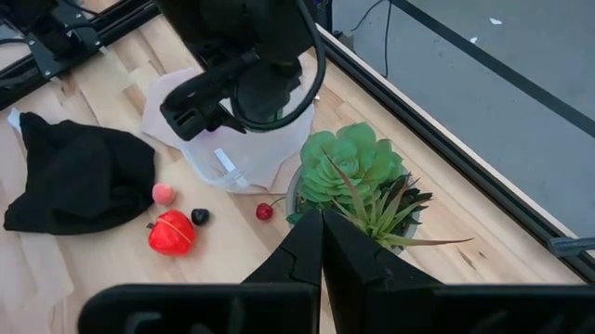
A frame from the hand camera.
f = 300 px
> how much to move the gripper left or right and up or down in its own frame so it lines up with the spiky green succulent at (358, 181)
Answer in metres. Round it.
Right 0.04m, down 0.05m
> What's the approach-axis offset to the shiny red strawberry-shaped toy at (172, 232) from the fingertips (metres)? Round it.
~0.24m
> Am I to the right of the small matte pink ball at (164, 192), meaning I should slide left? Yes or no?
Yes
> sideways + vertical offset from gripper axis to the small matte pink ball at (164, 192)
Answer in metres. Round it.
Left 0.20m, down 0.13m
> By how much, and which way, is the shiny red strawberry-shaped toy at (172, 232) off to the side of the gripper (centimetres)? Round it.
Left 17cm
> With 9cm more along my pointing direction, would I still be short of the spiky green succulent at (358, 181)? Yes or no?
Yes
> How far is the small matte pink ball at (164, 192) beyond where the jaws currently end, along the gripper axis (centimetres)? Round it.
~30cm
